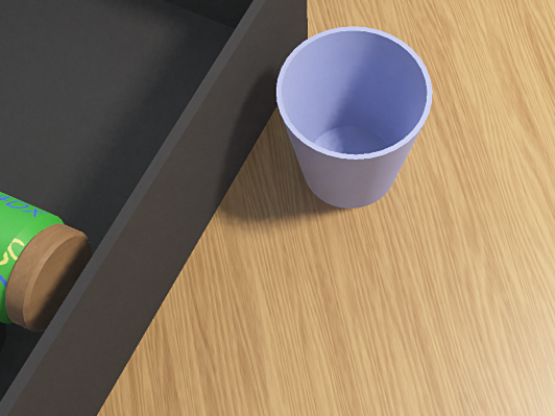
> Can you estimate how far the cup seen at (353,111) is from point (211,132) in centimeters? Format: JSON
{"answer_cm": 11.9}
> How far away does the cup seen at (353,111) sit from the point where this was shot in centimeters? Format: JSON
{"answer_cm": 61.1}
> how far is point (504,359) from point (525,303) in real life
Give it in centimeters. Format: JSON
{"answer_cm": 4.0}
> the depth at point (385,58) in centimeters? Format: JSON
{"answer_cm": 56.0}
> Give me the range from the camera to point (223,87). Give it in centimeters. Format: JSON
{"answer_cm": 52.3}
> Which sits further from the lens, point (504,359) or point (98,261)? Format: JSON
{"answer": "point (504,359)"}
